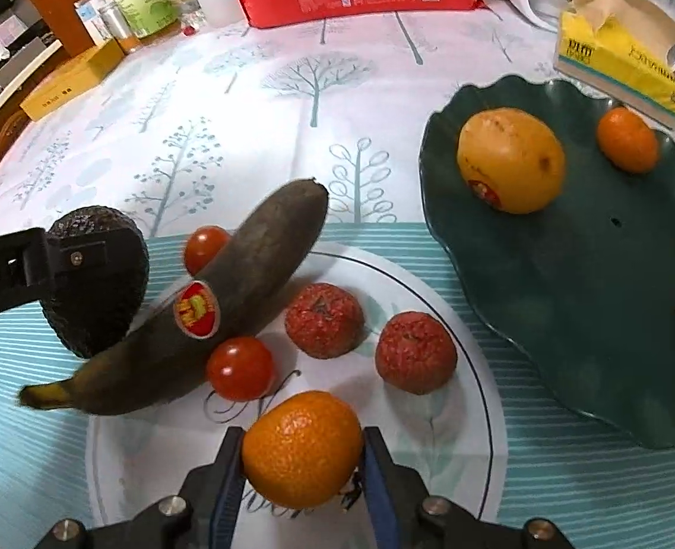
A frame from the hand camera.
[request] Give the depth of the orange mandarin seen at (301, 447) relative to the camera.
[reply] 0.095 meters
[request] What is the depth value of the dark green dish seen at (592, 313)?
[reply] 0.140 meters
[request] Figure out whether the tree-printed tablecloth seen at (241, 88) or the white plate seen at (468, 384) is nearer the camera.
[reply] the white plate
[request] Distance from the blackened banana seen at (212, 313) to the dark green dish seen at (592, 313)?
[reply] 0.170 meters
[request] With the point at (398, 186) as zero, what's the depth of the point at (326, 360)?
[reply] -0.045 meters
